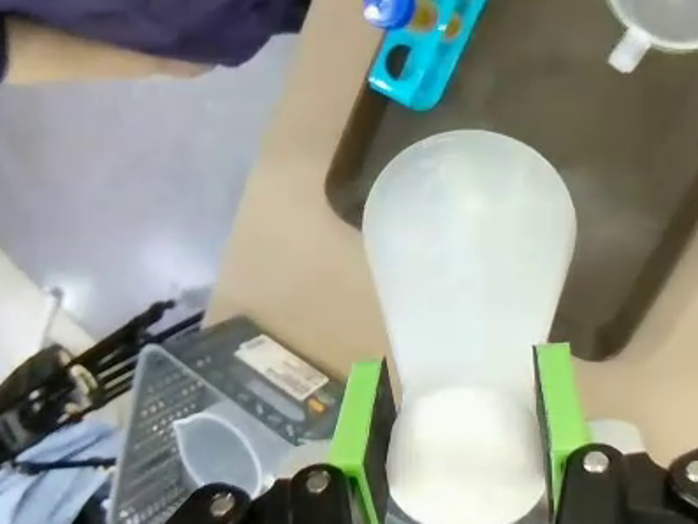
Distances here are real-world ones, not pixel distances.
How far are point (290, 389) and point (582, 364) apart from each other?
0.870ft

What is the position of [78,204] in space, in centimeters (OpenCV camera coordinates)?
(-96.8, -19.0, 213.7)

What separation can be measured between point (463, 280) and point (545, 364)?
0.154ft

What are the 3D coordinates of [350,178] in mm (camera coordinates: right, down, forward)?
(1, -73, 558)

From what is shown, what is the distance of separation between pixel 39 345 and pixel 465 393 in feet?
8.816

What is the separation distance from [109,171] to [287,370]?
163.4 centimetres

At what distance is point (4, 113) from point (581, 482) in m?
2.653

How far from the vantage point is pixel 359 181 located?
56.2cm

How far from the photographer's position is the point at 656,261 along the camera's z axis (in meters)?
0.457

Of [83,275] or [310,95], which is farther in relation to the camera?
[83,275]

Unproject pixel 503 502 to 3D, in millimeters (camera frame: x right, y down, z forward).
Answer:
(33, 53, 131)

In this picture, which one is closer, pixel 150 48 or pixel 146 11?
pixel 146 11

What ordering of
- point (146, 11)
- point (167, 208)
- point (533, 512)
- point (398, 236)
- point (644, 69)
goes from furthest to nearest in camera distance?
point (167, 208) → point (533, 512) → point (146, 11) → point (644, 69) → point (398, 236)

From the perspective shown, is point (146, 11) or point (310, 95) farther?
point (310, 95)

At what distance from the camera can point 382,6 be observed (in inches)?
15.62

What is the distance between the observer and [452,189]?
0.674ft

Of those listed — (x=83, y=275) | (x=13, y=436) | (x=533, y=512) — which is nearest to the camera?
(x=533, y=512)

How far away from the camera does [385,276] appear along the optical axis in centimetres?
19.9

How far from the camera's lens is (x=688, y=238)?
42.6 centimetres

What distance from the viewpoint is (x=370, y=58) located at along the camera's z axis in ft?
1.756

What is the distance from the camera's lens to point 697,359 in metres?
0.470

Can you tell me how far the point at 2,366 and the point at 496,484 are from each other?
3077mm

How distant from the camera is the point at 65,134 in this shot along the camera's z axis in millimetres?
2089
